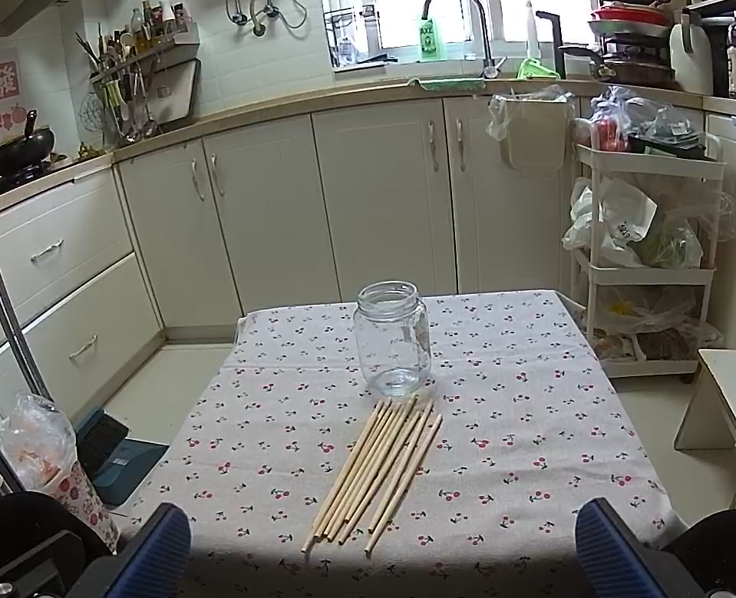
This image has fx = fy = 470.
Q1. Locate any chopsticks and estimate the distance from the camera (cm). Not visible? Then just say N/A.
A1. [380, 473], 42 cm

